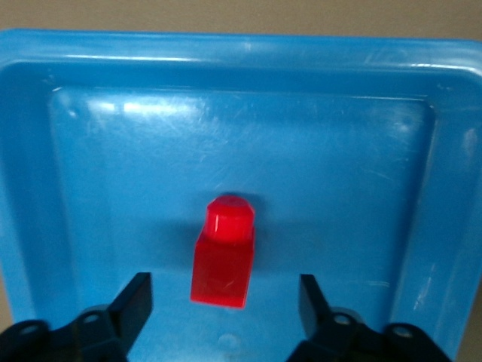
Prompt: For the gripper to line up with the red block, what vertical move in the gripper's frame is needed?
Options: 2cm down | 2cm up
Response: 2cm up

